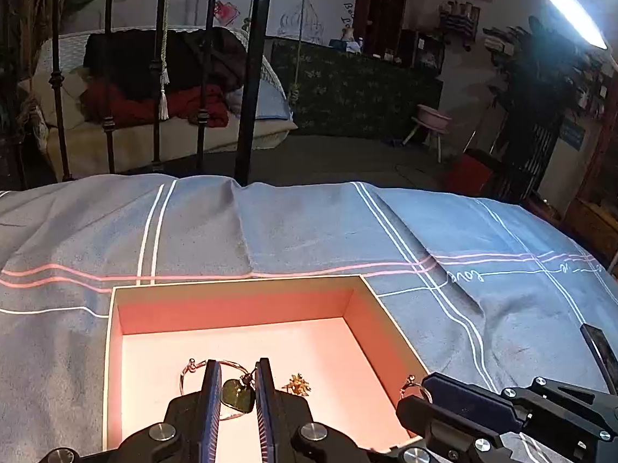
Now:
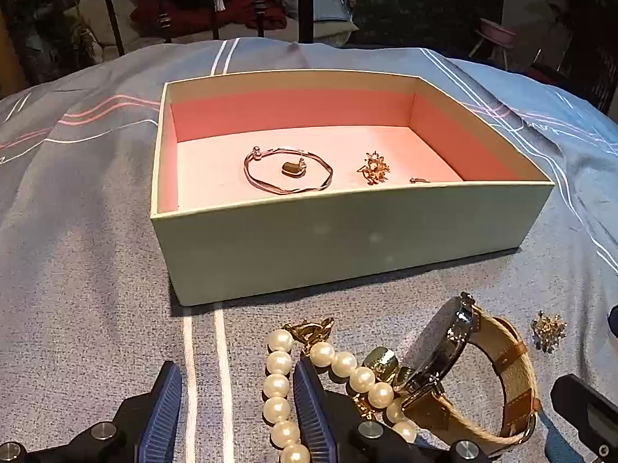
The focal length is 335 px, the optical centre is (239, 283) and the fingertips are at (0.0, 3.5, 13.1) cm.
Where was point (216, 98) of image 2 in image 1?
[160, 302]
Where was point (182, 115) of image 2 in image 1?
[127, 315]
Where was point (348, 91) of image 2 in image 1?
[284, 294]
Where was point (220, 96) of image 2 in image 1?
[163, 300]
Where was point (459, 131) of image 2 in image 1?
[383, 338]
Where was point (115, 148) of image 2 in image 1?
[56, 348]
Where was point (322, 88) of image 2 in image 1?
[259, 293]
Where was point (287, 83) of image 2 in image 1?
[225, 291]
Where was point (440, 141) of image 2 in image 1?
[367, 341]
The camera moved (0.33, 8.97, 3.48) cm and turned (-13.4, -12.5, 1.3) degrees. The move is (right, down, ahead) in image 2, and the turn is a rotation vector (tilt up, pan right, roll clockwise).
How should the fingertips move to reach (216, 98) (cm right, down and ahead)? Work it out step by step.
Same point in image 1: (160, 302)
Lens distortion: too large to triangulate
Depth by eye ≈ 20.6 cm
Right of the camera ≈ -1.6 cm
Down from the camera ≈ -12.8 cm
Offset = (right, down, depth) − fingertips = (-1.6, -12.8, 20.6) − (0.0, 3.5, 13.1) = (-1.6, -16.3, 7.5) cm
Between the fingers? no
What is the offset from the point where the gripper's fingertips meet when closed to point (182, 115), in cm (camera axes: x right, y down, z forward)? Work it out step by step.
Same point in image 1: (127, 315)
Lens distortion: too large to triangulate
Depth by eye ≈ 21.1 cm
Right of the camera ≈ -4.0 cm
Down from the camera ≈ -11.8 cm
Offset = (right, down, depth) − fingertips = (-4.0, -11.8, 21.1) − (0.0, 3.5, 13.1) = (-4.0, -15.3, 8.0) cm
Between the fingers? no
